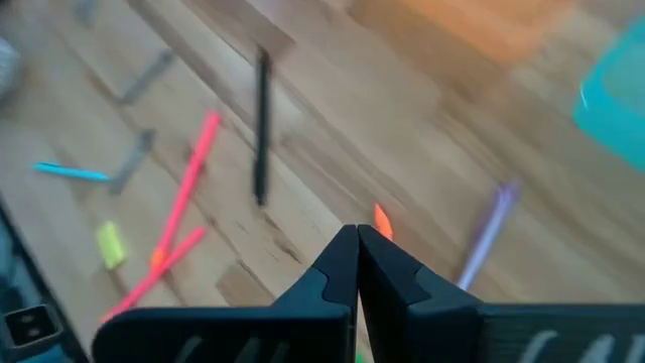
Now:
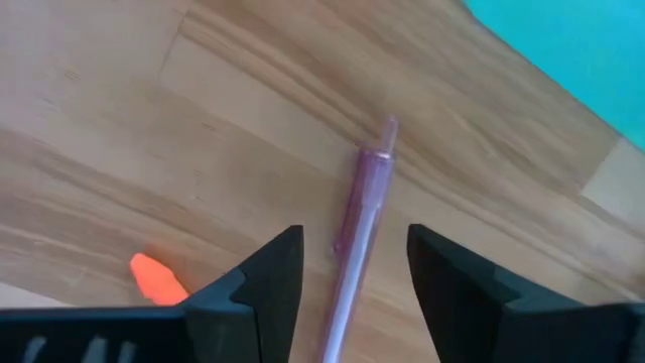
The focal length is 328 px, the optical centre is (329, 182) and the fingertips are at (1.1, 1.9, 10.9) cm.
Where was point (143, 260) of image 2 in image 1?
[377, 208]
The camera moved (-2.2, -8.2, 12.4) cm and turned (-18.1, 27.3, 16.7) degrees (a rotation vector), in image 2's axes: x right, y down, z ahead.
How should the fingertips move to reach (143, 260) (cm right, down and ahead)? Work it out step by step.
Match in image 1: (377, 208)
Lens distortion: small
Corrected for the turn = (377, 208) rotated by (18.1, -27.3, -16.7) degrees = (206, 109)
Disparity in y = 109 - 260 = -151 px
Pixels from centre = 109 - 182 = -73 px
Depth = (focal length * move down - pixels from centre * move ahead) / disparity = (328 * (-8.2) - (-73) * 12.4) / (-151) = (-2689.6 - (-905.2)) / (-151) = -1784.4 / (-151) = 11.8 cm
Right of the camera = (x - centre x) * depth / focal length = (143 - 329) * 11.8 / 328 = -6.7 cm
Down from the camera = (y - centre y) * depth / focal length = (260 - 182) * 11.8 / 328 = 2.8 cm
From the fingertips = (right, down, depth) - fingertips = (-6.7, 2.8, 11.8) - (1.1, 1.9, 10.9) = (-7.8, 0.9, 0.9) cm
Would closing now pinch that exact spot? no
